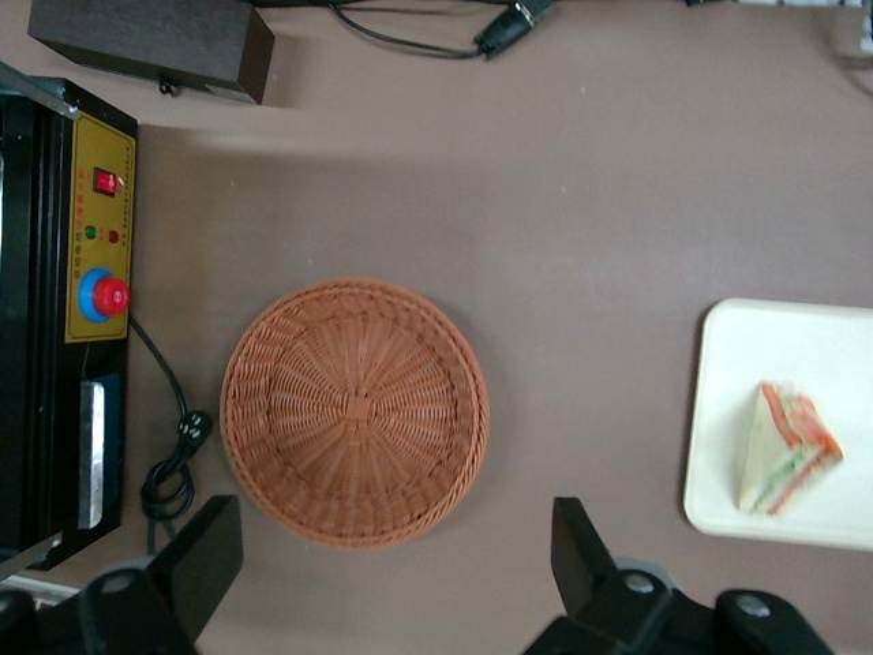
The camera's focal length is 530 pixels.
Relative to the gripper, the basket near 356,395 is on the left.
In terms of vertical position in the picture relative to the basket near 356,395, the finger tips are further down.
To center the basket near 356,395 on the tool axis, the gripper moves 0.080 meters to the left and 0.089 meters down.
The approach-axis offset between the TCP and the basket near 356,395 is 0.431 meters.
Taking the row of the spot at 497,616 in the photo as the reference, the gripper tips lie above it.
